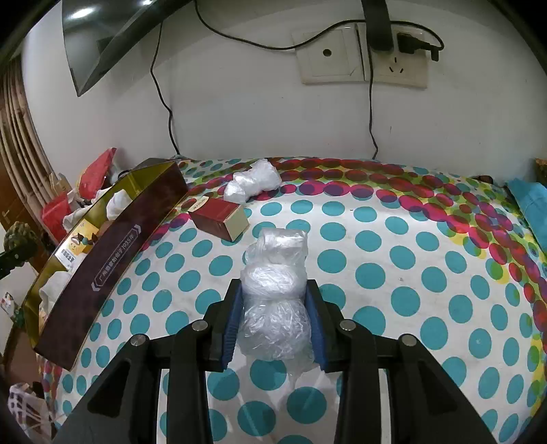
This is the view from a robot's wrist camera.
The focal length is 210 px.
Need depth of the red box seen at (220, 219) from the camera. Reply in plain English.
The scene depth at the red box seen at (220, 219) is 19.2 centimetres.
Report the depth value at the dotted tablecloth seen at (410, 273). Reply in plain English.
The dotted tablecloth seen at (410, 273) has a depth from the camera of 13.9 centimetres.
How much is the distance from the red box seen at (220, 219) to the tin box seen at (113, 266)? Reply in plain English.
From the red box seen at (220, 219) to the tin box seen at (113, 266) it is 14.8 centimetres.
